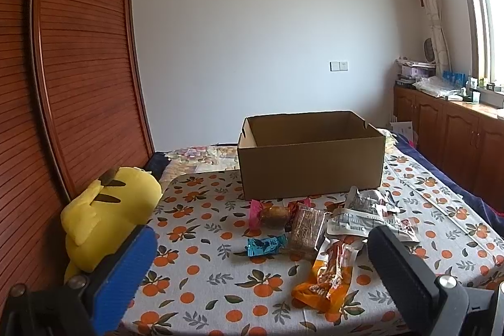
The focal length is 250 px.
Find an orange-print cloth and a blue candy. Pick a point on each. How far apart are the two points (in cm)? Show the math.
Orange-print cloth: at (224, 289), depth ≈ 31.4 cm
Blue candy: at (265, 246), depth ≈ 37.5 cm
Difference in the image plane ≈ 7.3 cm
Depth difference = 37.5 − 31.4 = 6.1 cm
Total distance = √(difference in the image plane² + depth difference²) = √(7.3² + 6.1²) = 9.5 cm
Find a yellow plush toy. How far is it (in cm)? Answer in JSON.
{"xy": [109, 210], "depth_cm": 61.0}
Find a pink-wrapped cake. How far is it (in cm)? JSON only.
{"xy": [271, 213], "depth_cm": 42.6}
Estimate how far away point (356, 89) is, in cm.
221.8
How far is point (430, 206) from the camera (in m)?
0.427
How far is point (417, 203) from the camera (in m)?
0.445
